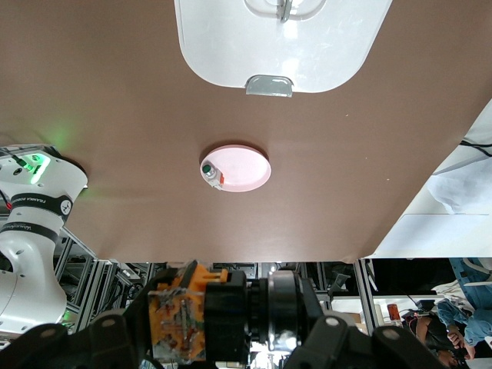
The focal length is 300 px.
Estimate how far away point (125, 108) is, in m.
0.625
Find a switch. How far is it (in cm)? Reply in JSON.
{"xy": [213, 175], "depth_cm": 78.0}
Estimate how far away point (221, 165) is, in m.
0.770
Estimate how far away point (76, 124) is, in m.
0.659
